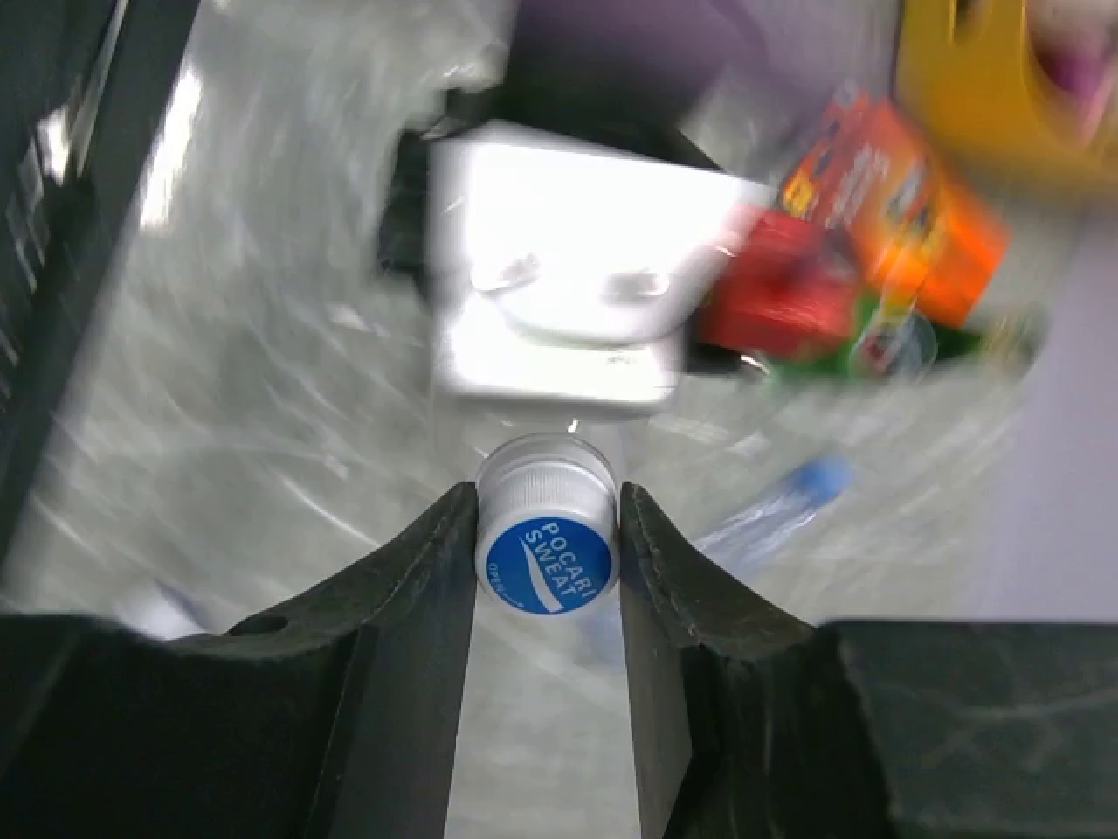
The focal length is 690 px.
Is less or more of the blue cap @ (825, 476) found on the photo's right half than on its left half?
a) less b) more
b) more
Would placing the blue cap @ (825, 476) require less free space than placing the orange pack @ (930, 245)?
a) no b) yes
b) yes
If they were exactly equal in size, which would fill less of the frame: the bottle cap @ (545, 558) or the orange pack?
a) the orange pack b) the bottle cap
a) the orange pack
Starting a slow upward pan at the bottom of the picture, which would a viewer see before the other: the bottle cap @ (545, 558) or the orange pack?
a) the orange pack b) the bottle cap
b) the bottle cap
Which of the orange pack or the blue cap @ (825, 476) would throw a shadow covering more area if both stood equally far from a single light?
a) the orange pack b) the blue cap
a) the orange pack
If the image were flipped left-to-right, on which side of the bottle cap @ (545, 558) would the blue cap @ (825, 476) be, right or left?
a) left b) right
a) left
